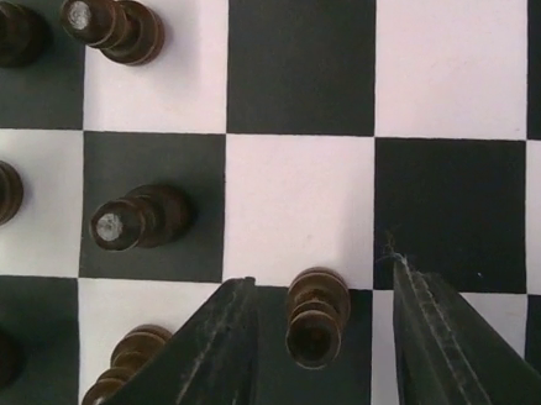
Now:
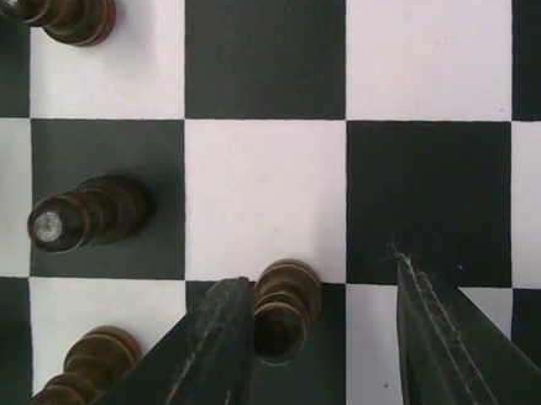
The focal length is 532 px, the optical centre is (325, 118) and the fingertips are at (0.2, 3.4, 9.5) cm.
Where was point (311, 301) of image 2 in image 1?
[341, 308]
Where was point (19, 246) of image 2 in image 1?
[69, 248]
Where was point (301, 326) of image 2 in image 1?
[337, 333]
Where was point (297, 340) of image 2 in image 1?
[333, 345]
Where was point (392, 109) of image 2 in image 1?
[417, 127]
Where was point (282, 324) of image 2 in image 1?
[320, 330]
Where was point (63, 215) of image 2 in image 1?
[123, 216]
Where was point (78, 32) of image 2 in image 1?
[132, 53]
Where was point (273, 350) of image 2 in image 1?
[311, 354]
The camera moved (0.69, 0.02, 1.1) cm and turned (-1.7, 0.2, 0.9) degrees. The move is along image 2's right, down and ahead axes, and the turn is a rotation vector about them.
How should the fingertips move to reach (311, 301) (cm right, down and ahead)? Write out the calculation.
Same point in image 1: (341, 308)
Lens distortion: small
Without the rotation = (341, 308) rotated by (1.7, -0.2, -0.9) degrees = (342, 290)
Disparity in x = 342 - 311 = 31 px
Pixels from centre = 342 - 325 = 17 px
Depth = (focal length × move right - pixels from centre × move ahead) / disparity = (532 × 0.69 - 17 × 1.1) / 31 = (367.08 - 18.7) / 31 = 348.38 / 31 = 11.2 cm
Right of the camera = (x - centre x) × depth / focal length = (311 - 325) × 11.2 / 532 = -0.3 cm
Down from the camera = (y - centre y) × depth / focal length = (301 - 118) × 11.2 / 532 = 3.9 cm
From the fingertips = (right, down, depth) - fingertips = (-0.3, 3.9, 11.2) - (0.2, 3.4, 9.5) = (-0.5, 0.5, 1.7) cm
Between the fingers? maybe
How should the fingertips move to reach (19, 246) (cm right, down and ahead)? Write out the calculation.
Same point in image 1: (69, 248)
Lens distortion: small
Without the rotation = (69, 248) rotated by (1.7, -0.2, -0.9) degrees = (70, 236)
Disparity in x = 70 - 19 = 51 px
Pixels from centre = 70 - 325 = -255 px
Depth = (focal length × move right - pixels from centre × move ahead) / disparity = (532 × 0.69 - (-255) × 1.1) / 51 = (367.08 - (-280.5)) / 51 = 647.58 / 51 = 12.7 cm
Right of the camera = (x - centre x) × depth / focal length = (19 - 325) × 12.7 / 532 = -7.3 cm
Down from the camera = (y - centre y) × depth / focal length = (246 - 118) × 12.7 / 532 = 3.1 cm
From the fingertips = (right, down, depth) - fingertips = (-7.3, 3.1, 12.7) - (0.2, 3.4, 9.5) = (-7.5, -0.3, 3.2) cm
Between the fingers? no
